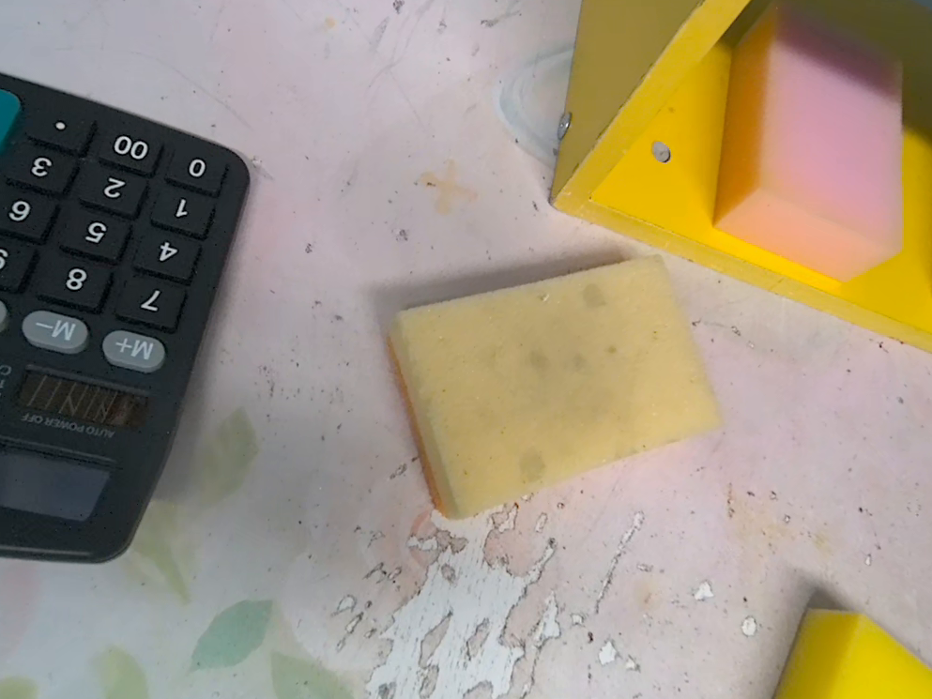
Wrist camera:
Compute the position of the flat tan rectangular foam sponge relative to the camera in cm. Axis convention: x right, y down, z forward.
(3.7, -0.8, 23.2)
